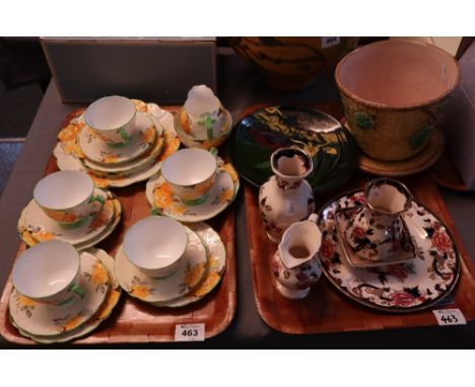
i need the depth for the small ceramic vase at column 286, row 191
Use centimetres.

Looks like 106.1 centimetres.

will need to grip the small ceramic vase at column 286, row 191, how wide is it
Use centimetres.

I'd estimate 8.8 centimetres.

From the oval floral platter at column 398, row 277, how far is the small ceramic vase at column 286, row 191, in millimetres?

Around 228 millimetres, point to point.

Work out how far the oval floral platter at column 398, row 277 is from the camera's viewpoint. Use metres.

Around 1.080 metres.

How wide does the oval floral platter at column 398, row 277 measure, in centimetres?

Looks like 22.5 centimetres.

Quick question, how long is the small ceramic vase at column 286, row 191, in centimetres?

around 15.5 centimetres

